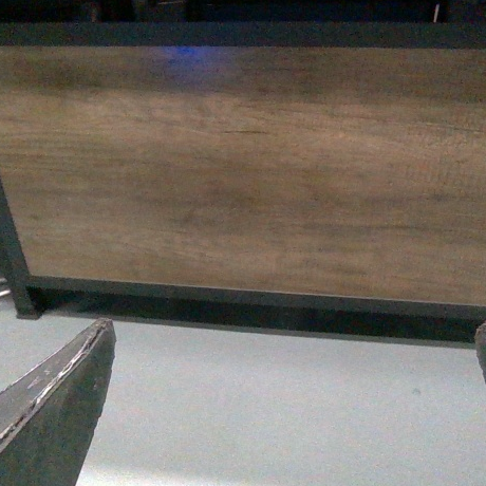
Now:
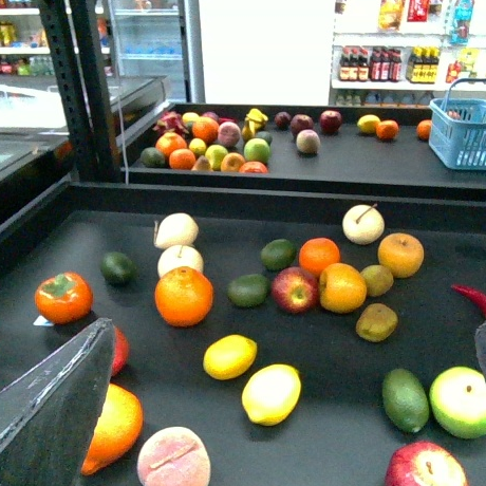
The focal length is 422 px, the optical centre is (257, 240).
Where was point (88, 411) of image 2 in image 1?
on the gripper
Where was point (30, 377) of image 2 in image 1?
on the gripper
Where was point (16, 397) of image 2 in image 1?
on the gripper
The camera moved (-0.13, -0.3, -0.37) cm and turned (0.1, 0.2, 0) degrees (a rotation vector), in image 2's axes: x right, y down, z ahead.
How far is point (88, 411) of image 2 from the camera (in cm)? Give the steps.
In image 1: it moves with the camera, so can't triangulate
Estimated depth ≈ 8.7 cm
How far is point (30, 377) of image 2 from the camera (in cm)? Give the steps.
In image 1: it moves with the camera, so can't triangulate
Estimated depth ≈ 7.7 cm
